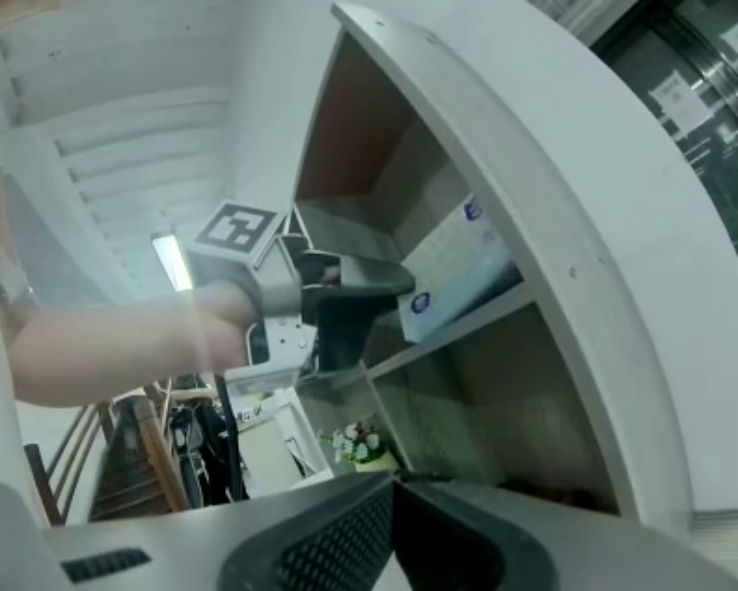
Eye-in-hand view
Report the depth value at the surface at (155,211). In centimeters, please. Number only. 210.1
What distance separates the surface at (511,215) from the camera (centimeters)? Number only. 13.9
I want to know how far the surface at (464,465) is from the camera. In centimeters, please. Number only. 33.2
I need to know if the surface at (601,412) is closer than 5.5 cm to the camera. no
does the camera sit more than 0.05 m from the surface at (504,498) yes
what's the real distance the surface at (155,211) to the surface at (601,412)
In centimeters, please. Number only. 289.0
